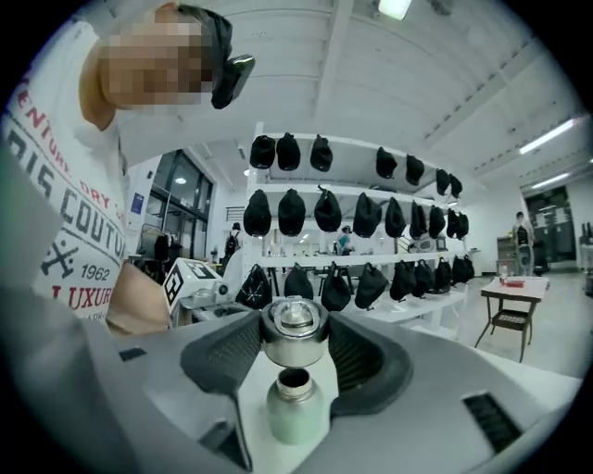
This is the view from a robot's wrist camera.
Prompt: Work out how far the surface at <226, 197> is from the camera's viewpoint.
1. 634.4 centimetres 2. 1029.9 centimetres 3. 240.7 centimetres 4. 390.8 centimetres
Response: 1

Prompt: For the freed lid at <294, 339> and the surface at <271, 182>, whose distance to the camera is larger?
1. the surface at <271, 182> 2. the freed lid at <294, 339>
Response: 1

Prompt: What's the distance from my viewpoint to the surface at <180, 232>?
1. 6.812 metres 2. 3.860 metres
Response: 2

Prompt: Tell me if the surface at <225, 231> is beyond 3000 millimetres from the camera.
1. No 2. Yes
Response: 2

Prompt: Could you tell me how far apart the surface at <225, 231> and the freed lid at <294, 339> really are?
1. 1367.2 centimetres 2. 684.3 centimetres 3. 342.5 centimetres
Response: 2

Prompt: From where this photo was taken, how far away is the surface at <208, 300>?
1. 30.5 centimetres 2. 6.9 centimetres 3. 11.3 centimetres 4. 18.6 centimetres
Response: 4

